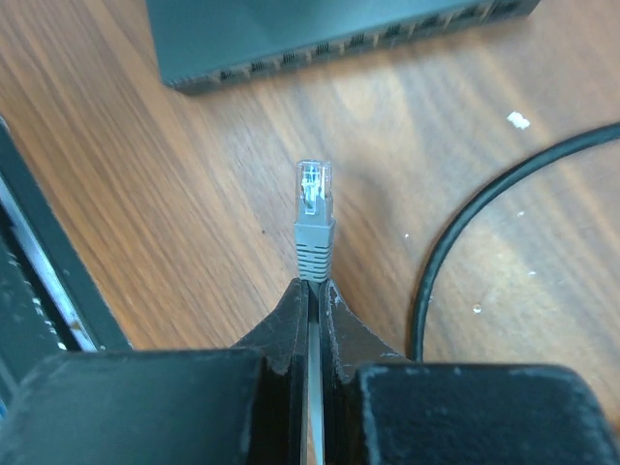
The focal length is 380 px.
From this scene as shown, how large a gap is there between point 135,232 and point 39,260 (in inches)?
2.84

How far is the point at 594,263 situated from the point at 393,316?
9.0 centimetres

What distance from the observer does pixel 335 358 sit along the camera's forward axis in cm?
7.7

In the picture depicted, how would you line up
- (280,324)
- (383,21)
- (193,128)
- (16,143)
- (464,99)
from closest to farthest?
(280,324) → (383,21) → (464,99) → (193,128) → (16,143)

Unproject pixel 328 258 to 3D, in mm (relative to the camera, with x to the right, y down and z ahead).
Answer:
(4, 7, 135)

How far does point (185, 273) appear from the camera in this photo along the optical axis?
201 mm

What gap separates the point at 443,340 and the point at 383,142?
9.7 centimetres

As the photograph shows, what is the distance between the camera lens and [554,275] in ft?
0.550

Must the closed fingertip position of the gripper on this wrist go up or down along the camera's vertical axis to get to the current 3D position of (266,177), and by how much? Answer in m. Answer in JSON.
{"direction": "up", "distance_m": 0.048}

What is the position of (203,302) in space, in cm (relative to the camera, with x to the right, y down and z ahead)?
(-6.0, 3.4, 20.1)

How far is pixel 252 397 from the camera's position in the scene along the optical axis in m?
0.035

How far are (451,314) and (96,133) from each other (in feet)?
0.671

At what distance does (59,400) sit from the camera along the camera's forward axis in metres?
0.032

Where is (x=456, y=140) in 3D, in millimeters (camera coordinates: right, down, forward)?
(62, -43, 169)

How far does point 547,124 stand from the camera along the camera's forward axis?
0.161 meters

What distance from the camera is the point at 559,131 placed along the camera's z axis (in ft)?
0.527

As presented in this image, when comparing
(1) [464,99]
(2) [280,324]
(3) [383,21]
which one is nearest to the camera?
(2) [280,324]

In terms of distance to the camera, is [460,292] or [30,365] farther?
[30,365]

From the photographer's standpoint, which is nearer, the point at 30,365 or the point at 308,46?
the point at 308,46

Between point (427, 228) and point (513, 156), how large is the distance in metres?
0.048

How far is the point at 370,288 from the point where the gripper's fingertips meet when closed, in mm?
44

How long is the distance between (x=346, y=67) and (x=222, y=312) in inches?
5.34

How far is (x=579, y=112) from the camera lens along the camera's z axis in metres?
0.158

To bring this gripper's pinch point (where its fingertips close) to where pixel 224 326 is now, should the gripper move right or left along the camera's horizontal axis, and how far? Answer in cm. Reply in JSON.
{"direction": "left", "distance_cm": 4.8}

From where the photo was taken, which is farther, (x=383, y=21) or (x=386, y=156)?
(x=386, y=156)

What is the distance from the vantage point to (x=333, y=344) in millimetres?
85

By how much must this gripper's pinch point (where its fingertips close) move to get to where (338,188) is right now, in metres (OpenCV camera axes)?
(0.011, -0.042, 0.032)
